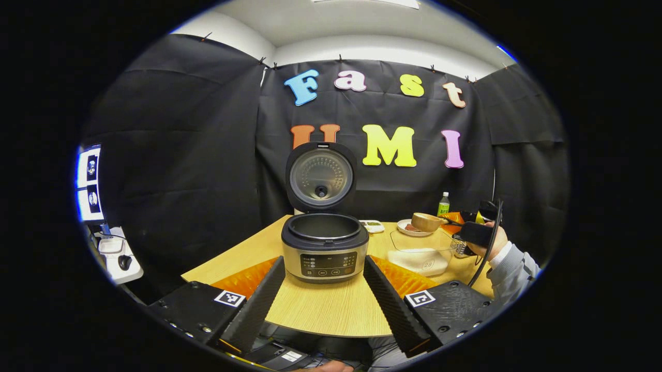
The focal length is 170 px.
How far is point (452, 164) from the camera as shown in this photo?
82.8 centimetres

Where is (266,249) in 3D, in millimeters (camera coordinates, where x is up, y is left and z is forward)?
(-234, 219, 484)

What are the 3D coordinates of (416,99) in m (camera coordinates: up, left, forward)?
(0.690, -0.578, 0.860)

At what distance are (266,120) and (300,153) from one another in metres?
0.710

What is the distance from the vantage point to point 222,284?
0.075m

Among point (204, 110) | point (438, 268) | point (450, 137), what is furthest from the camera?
point (450, 137)

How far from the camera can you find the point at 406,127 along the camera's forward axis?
2.970ft

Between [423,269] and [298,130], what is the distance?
3.290ft

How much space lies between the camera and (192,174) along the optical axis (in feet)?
1.978

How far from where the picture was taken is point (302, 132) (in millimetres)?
954

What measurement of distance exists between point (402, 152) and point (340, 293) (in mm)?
908

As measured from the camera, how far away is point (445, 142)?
839 mm

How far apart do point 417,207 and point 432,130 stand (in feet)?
1.921

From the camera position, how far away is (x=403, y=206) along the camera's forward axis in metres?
0.930

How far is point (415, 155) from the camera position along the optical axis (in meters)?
0.906

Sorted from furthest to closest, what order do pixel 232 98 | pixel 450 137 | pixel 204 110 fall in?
1. pixel 450 137
2. pixel 232 98
3. pixel 204 110

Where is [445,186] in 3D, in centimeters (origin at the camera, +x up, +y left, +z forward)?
(1.4, -73.1, 87.8)

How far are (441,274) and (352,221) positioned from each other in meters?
0.330

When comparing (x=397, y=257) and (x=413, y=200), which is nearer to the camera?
(x=397, y=257)

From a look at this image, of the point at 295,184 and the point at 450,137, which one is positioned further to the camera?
the point at 450,137

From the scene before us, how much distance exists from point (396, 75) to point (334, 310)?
1.420 metres

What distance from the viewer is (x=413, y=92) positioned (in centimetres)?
85.2

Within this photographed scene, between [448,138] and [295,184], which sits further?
[448,138]
